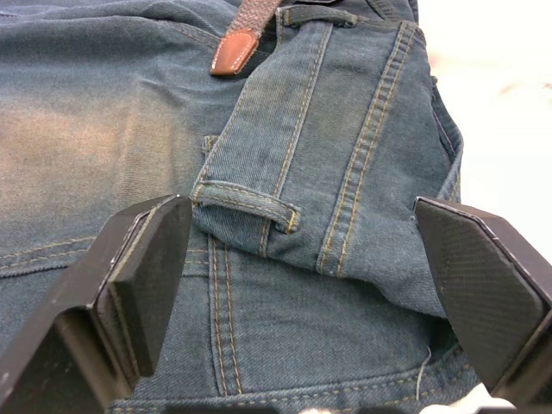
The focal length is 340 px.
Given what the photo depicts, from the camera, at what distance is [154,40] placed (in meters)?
0.21

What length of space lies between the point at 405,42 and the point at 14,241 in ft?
0.77

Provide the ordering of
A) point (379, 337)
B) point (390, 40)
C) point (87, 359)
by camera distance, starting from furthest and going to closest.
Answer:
point (390, 40)
point (379, 337)
point (87, 359)

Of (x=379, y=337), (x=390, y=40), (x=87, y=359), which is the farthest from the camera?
(x=390, y=40)

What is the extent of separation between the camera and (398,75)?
0.619 feet

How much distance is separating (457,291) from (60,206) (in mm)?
175

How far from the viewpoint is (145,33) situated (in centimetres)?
20.9

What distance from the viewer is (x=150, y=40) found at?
0.690 feet

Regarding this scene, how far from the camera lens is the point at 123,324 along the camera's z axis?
0.215 ft

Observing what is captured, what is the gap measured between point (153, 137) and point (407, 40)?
0.516 feet

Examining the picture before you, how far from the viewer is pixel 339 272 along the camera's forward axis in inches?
5.47

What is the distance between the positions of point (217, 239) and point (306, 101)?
0.278 ft

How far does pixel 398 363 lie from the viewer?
0.444 ft

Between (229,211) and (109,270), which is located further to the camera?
(229,211)

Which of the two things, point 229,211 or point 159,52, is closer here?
point 229,211

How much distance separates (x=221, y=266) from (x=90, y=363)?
9.0 cm

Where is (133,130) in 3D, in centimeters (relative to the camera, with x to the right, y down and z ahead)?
(-7.8, -4.2, 18.6)

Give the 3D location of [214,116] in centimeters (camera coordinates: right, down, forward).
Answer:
(-3.5, -5.1, 19.4)

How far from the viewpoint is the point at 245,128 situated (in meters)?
0.17

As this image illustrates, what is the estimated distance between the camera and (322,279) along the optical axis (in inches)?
5.97

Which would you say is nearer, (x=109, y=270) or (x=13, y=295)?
(x=109, y=270)

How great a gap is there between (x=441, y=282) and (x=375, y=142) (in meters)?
0.10

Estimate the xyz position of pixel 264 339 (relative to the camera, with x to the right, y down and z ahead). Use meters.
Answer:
(-0.005, 0.054, 0.138)
